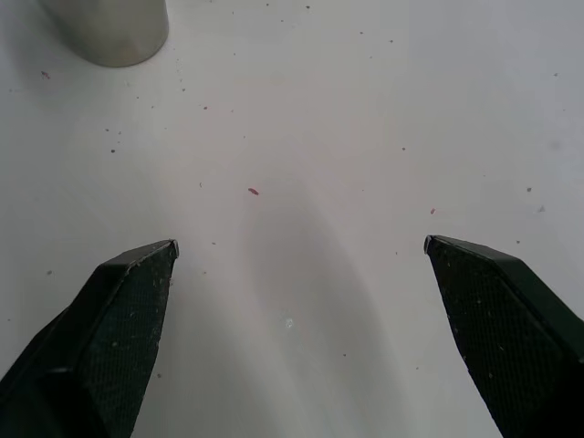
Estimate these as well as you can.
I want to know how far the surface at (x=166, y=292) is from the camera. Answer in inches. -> That's 3.8 inches.
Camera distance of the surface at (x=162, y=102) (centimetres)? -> 16.1 centimetres from the camera.
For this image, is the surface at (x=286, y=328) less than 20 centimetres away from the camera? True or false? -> True
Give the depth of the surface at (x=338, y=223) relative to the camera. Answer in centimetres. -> Roughly 15.1 centimetres from the viewpoint.
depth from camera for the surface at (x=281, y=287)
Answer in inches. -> That's 5.6 inches.
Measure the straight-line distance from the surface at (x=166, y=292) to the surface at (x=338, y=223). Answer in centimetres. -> My estimate is 7.9 centimetres.
